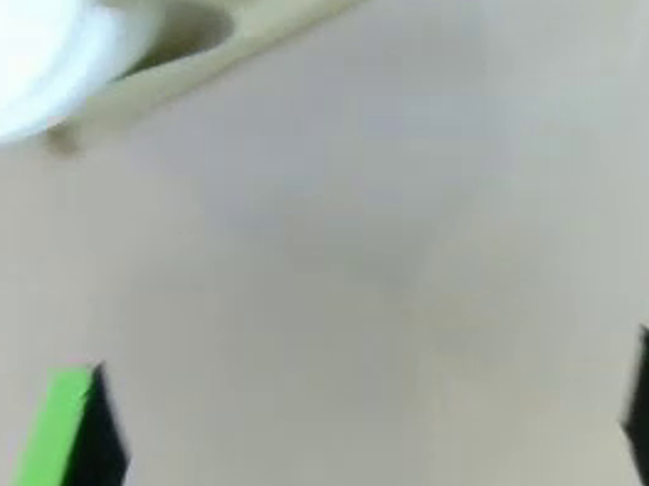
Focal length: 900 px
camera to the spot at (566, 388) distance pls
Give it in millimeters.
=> about 385 mm
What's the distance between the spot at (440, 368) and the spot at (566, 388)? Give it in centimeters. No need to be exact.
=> about 6 cm
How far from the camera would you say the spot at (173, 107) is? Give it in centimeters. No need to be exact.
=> about 39 cm
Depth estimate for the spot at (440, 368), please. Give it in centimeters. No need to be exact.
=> about 39 cm
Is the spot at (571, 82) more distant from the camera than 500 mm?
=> no
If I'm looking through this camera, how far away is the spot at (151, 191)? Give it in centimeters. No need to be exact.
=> about 39 cm
